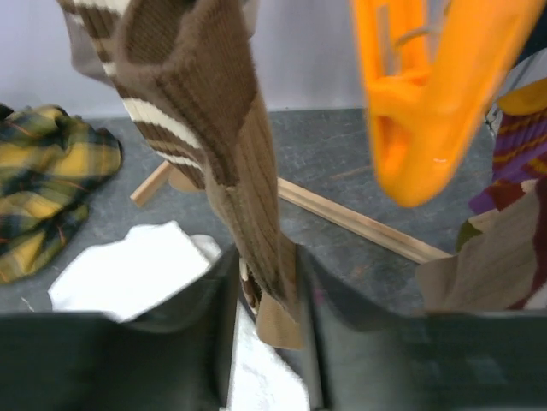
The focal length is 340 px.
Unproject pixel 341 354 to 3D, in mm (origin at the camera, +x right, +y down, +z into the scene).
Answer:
(11, 23, 51)

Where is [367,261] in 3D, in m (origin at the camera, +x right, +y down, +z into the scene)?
(0.137, 0.080, 0.480)

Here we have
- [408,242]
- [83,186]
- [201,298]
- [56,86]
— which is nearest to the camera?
[201,298]

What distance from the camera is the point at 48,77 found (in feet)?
2.094

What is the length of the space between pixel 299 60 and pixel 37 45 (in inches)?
18.28

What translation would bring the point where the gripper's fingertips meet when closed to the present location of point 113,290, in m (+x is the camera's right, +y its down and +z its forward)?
(-0.206, 0.090, 0.285)

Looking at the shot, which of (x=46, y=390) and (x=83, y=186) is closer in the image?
(x=46, y=390)

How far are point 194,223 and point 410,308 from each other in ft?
1.112

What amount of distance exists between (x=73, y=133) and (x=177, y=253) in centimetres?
31.3

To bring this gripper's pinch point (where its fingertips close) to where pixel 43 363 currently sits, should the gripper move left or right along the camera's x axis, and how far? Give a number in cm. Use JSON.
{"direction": "left", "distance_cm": 2.0}

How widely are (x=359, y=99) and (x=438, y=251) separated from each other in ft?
1.117

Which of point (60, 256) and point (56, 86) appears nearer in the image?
point (60, 256)

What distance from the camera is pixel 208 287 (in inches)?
3.79

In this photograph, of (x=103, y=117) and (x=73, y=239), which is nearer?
(x=73, y=239)

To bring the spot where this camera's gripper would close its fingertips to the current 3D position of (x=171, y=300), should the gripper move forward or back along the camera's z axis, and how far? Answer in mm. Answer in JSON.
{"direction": "back", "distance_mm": 61}

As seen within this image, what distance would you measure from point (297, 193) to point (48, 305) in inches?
15.50

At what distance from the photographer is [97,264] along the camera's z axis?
0.468 metres

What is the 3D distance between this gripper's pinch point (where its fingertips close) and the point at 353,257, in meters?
0.360

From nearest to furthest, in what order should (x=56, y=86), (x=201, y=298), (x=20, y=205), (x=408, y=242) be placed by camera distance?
(x=201, y=298) → (x=408, y=242) → (x=20, y=205) → (x=56, y=86)

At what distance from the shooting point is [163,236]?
0.459m

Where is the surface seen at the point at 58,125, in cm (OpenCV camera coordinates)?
(-35.8, -13.5, 55.5)

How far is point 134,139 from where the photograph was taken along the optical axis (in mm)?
639

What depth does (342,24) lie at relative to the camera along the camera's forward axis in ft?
1.739

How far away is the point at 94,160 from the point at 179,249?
260 millimetres

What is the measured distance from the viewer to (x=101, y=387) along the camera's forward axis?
0.033m

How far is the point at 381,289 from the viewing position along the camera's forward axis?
1.498 ft

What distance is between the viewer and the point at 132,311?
41.0 cm
